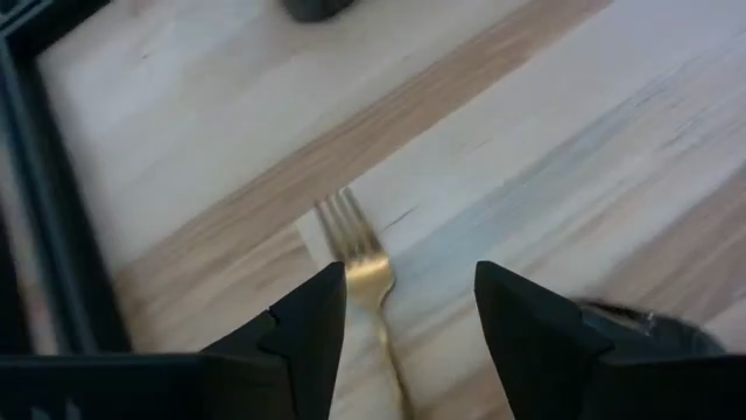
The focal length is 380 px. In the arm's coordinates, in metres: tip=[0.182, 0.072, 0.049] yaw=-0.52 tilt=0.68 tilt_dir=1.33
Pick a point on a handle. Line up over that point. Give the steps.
Handle: pixel (402, 396)
Where the gripper would land: (431, 296)
Offset right in the image ≈ -0.013 m
Offset up in the image ≈ -0.041 m
Image right, in the arm's axes = (cos(yaw), sin(yaw)) = (cos(-0.52), sin(-0.52)) = (0.868, -0.497)
Image up, in the arm's axes = (-sin(yaw), cos(yaw)) = (0.497, 0.868)
Move = offset right * image right + offset up * image up = -0.013 * (0.868, -0.497) + (-0.041) * (0.497, 0.868) = (-0.032, -0.029) m
New position = tip + move = (0.182, 0.072) + (-0.032, -0.029) = (0.150, 0.043) m
Length of the move = sqrt((-0.032)^2 + (-0.029)^2) = 0.043 m
Lined up to begin with (within 0.02 m)? 0.043 >= 0.02, so no
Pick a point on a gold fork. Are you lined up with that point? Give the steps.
Gold fork: pixel (353, 243)
Where the gripper would land: (431, 296)
Offset right in the image ≈ -0.035 m
Offset up in the image ≈ 0.026 m
Image right, in the arm's axes = (cos(yaw), sin(yaw)) = (cos(-0.52), sin(-0.52)) = (0.868, -0.497)
Image up, in the arm's axes = (-sin(yaw), cos(yaw)) = (0.497, 0.868)
Move = offset right * image right + offset up * image up = -0.035 * (0.868, -0.497) + 0.026 * (0.497, 0.868) = (-0.017, 0.040) m
New position = tip + move = (0.182, 0.072) + (-0.017, 0.040) = (0.165, 0.112) m
Length of the move = sqrt((-0.017)^2 + 0.040^2) = 0.043 m
Lined up (within 0.02 m)? 0.043 >= 0.02, so no
